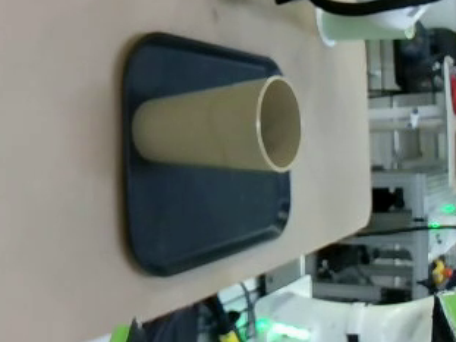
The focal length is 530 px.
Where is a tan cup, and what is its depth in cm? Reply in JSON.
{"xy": [242, 125], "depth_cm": 45.4}
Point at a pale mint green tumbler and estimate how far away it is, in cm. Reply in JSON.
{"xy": [354, 33], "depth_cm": 94.9}
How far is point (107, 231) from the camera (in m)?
0.499
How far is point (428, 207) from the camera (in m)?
2.655
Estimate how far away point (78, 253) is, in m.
0.466
